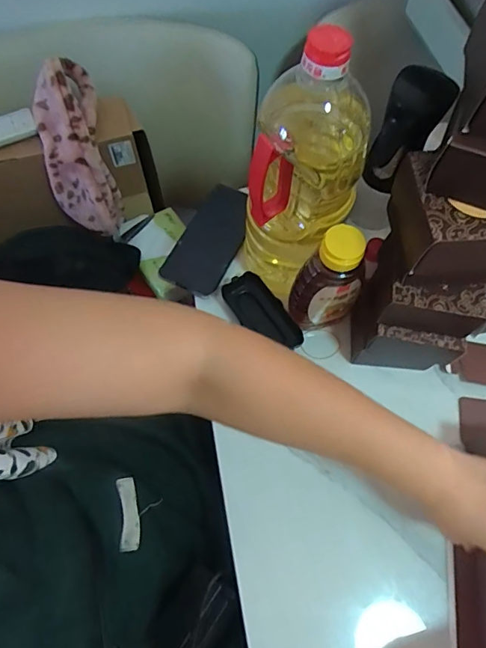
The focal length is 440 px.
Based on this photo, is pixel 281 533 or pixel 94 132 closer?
pixel 281 533

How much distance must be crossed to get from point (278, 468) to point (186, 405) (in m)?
0.200

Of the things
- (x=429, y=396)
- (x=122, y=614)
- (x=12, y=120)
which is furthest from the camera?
(x=12, y=120)

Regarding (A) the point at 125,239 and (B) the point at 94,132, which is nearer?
(B) the point at 94,132

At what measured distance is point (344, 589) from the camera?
451 mm

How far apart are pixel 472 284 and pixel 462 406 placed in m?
0.166

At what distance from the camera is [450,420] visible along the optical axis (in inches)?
19.85

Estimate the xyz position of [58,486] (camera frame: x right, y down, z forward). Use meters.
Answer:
(-0.181, 0.159, 0.437)

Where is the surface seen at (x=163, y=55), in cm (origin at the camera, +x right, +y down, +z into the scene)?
(-12.3, -41.3, 67.9)

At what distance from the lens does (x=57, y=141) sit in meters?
0.567

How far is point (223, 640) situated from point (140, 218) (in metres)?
0.561

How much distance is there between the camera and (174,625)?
1.402 feet

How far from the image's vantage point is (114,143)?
0.598m

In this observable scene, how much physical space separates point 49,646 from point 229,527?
191 millimetres

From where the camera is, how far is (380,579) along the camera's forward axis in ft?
1.459

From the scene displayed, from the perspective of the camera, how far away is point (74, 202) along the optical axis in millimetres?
631

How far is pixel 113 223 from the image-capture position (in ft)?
2.132

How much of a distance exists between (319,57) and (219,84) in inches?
16.71

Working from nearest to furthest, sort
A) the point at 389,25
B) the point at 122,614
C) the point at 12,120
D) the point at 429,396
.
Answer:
1. the point at 122,614
2. the point at 429,396
3. the point at 12,120
4. the point at 389,25

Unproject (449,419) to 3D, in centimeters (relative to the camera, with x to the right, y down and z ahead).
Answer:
(23.2, 10.7, 50.5)

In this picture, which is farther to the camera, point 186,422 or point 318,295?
point 186,422

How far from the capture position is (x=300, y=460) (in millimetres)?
486

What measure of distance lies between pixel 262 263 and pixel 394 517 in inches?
12.40
